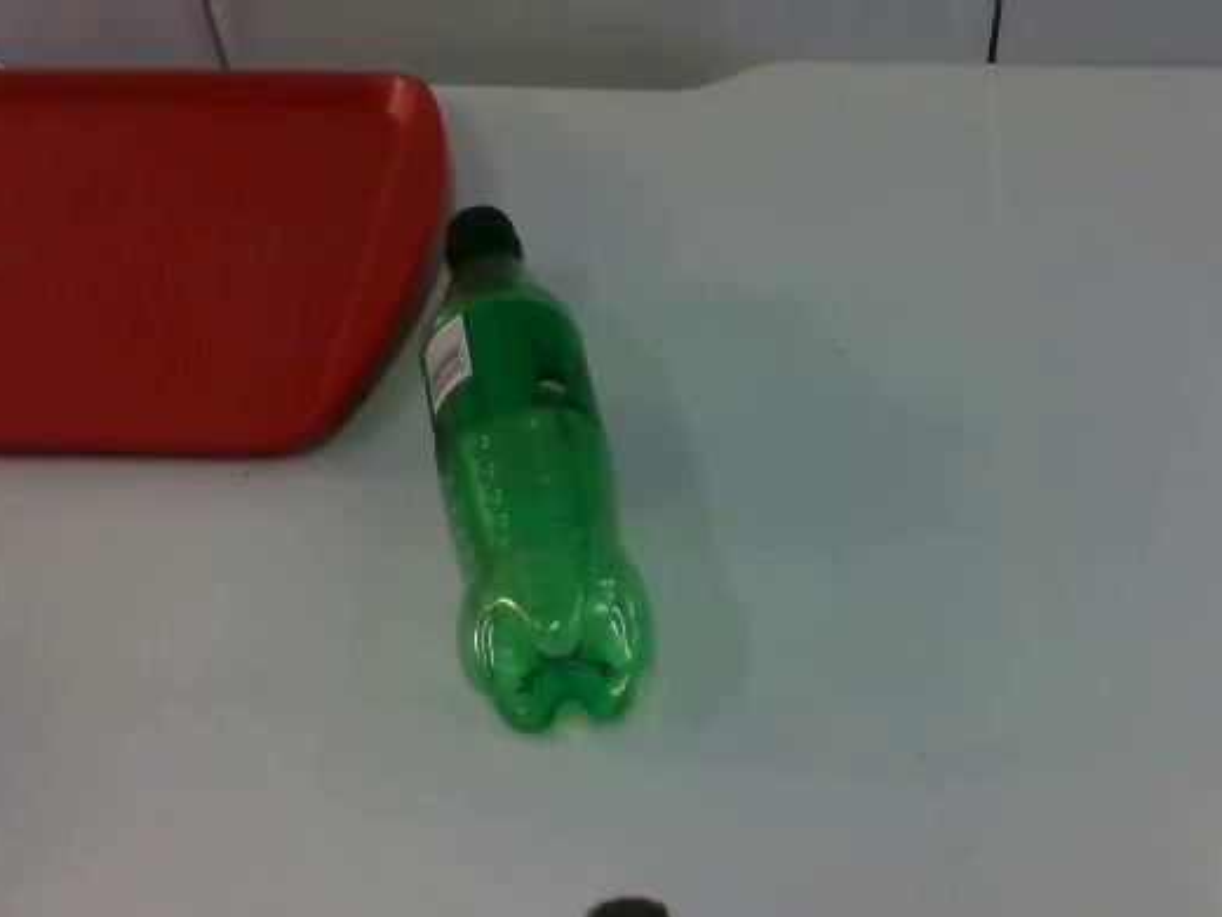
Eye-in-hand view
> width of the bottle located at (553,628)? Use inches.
2.3
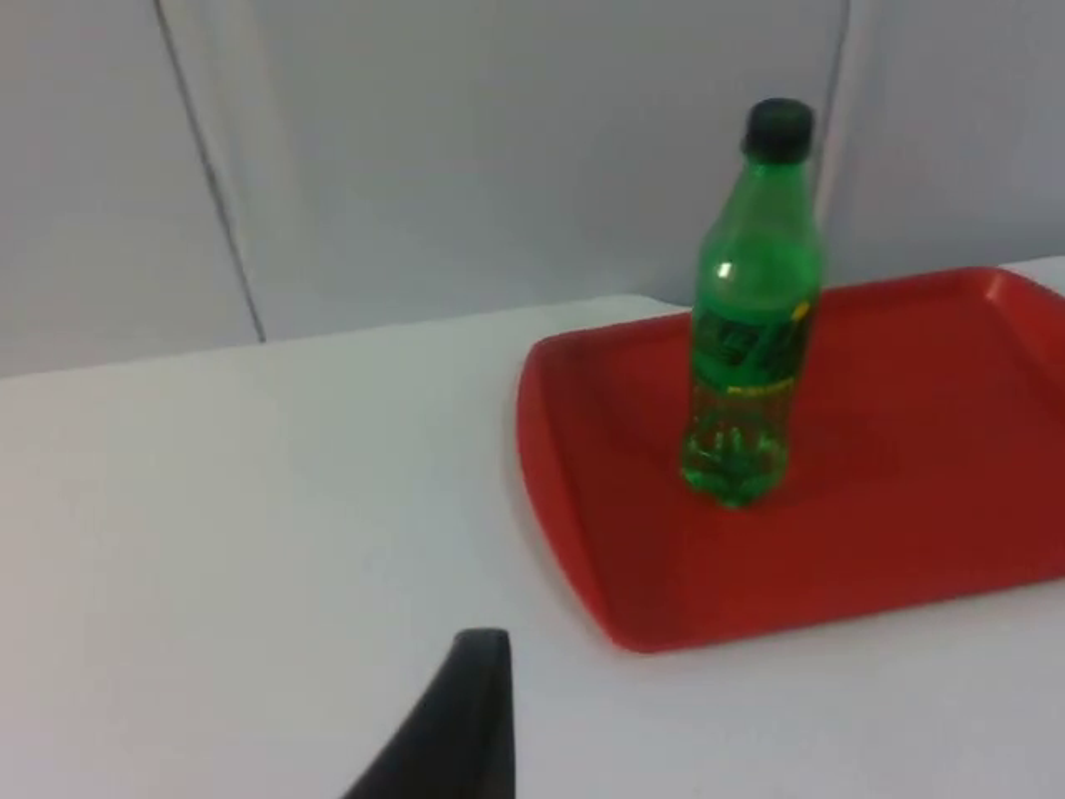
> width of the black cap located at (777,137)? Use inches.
1.1
